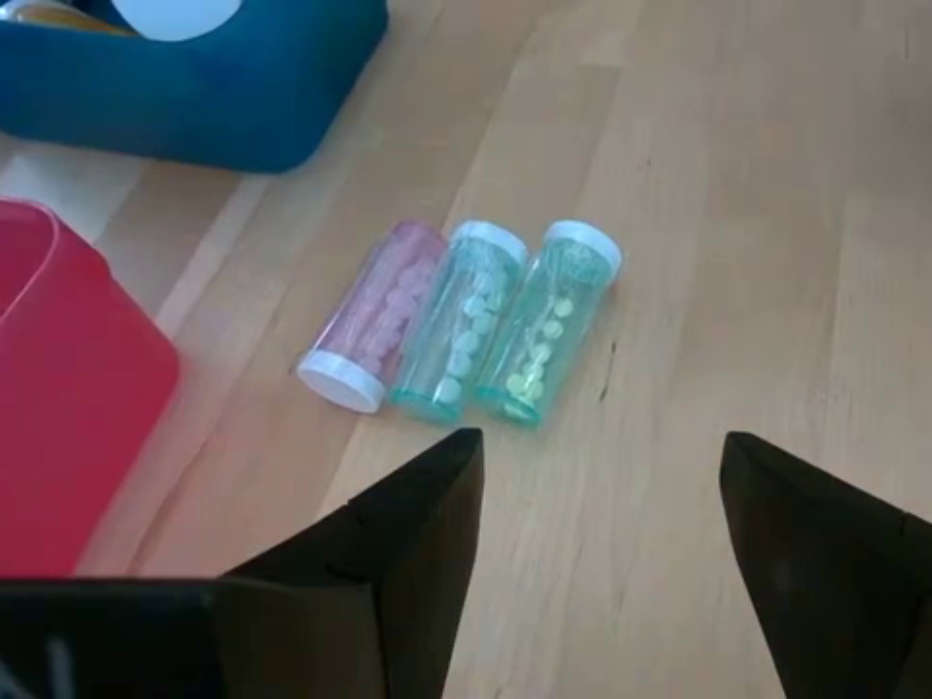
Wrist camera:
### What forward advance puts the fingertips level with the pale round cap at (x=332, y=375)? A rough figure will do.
0.08m

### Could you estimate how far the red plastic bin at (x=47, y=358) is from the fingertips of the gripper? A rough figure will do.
0.15m

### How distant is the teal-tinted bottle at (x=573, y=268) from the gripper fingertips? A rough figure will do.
0.10m

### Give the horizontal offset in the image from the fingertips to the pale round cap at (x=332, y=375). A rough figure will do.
left by 0.07m

